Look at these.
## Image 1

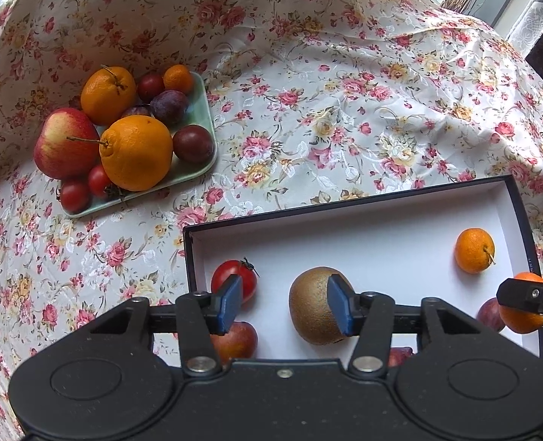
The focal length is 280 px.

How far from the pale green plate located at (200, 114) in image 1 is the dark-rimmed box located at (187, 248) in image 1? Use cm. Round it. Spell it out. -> fifteen centimetres
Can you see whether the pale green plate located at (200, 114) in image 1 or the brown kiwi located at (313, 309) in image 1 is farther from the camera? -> the pale green plate
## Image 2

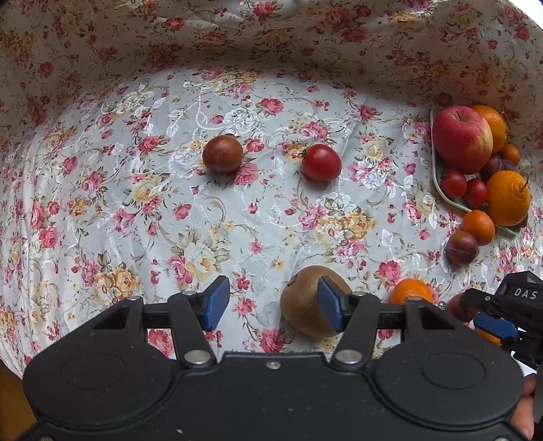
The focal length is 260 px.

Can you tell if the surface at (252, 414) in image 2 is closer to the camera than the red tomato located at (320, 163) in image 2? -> yep
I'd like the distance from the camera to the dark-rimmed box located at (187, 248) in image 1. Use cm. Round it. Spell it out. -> nineteen centimetres
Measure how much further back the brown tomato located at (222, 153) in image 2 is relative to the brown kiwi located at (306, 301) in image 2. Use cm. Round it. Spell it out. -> four centimetres
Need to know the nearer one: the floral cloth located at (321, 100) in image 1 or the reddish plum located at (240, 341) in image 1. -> the reddish plum
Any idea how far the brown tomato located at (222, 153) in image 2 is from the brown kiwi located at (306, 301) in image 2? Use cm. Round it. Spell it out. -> thirteen centimetres
